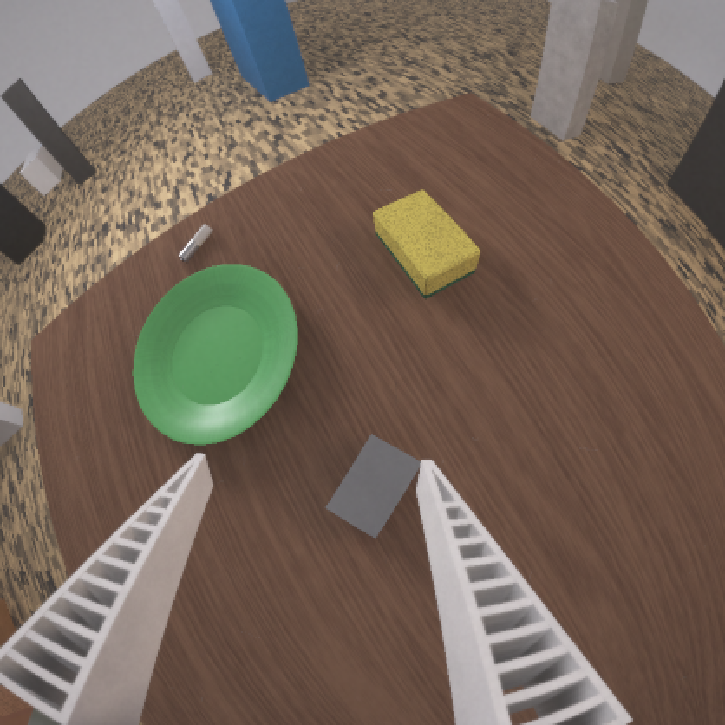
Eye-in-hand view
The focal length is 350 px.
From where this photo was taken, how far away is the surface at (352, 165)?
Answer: Around 38.6 cm
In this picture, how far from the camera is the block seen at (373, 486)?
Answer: Around 24.5 cm
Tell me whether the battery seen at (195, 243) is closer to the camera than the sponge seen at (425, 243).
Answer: No
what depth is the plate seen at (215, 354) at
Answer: Around 31.8 cm
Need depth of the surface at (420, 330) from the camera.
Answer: Around 30.7 cm
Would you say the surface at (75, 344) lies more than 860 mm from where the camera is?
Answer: No
